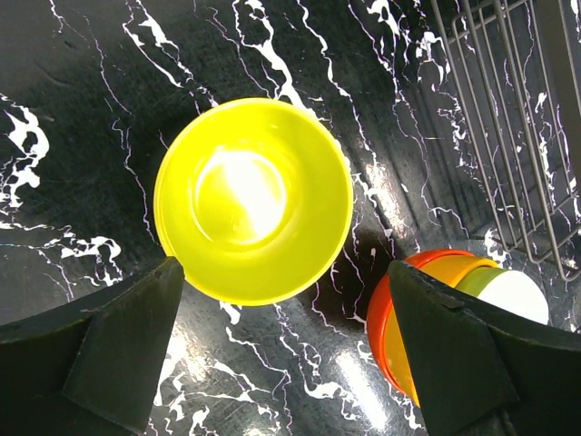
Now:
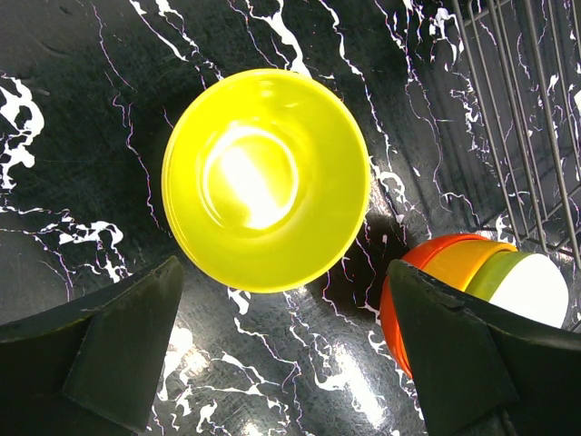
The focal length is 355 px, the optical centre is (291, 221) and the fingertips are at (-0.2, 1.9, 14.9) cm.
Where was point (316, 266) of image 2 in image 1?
[304, 278]
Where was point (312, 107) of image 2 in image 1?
[297, 131]
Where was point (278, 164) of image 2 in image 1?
[266, 183]
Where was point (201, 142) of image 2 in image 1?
[194, 163]
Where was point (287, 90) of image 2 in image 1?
[273, 116]
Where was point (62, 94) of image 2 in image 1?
[65, 120]
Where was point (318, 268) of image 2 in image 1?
[306, 280]
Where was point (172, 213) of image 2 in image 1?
[163, 231]
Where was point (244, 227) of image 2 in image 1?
[233, 242]
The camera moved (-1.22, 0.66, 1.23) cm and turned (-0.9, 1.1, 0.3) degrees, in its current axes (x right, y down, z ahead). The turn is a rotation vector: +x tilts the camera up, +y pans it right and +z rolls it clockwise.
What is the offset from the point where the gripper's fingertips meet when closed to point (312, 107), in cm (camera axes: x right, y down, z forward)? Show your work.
Same point in image 1: (297, 131)
Lens distortion: small
With the camera's turn undone = (297, 131) rotated by (0.9, -1.1, -0.3) degrees = (290, 125)
Parallax in x = 290 - 312 = -22 px
Pixels from centre = 290 - 291 = -1 px
Depth = (focal length × move right - pixels from centre × move ahead) / parallax = (355 × (-1.22) - (-1) × 1.23) / (-22) = (-433.1 - (-1.23)) / (-22) = -431.87 / (-22) = 19.6 cm
Right of the camera = (x - centre x) × depth / focal length = (312 - 291) × 19.6 / 355 = 1.2 cm
Down from the camera = (y - centre y) × depth / focal length = (107 - 221) × 19.6 / 355 = -6.3 cm
From the fingertips = (right, down, depth) - fingertips = (1.2, -6.3, 19.6) - (-0.2, 1.9, 14.9) = (1.4, -8.2, 4.7) cm
Would the fingertips close on that exact spot? no
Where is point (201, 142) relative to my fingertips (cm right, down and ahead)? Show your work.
Same point in image 1: (194, 163)
Lens distortion: small
With the camera's turn undone = (194, 163) rotated by (0.9, -1.1, -0.3) degrees = (186, 157)
Parallax in x = 186 - 201 = -15 px
Pixels from centre = 186 - 291 = -105 px
Depth = (focal length × move right - pixels from centre × move ahead) / parallax = (355 × (-1.22) - (-105) × 1.23) / (-15) = (-433.1 - (-129.15)) / (-15) = -303.95 / (-15) = 20.3 cm
Right of the camera = (x - centre x) × depth / focal length = (201 - 291) × 20.3 / 355 = -5.1 cm
Down from the camera = (y - centre y) × depth / focal length = (142 - 221) × 20.3 / 355 = -4.5 cm
From the fingertips = (right, down, depth) - fingertips = (-5.1, -4.5, 20.3) - (-0.2, 1.9, 14.9) = (-4.9, -6.4, 5.4) cm
Would the fingertips close on that exact spot? no
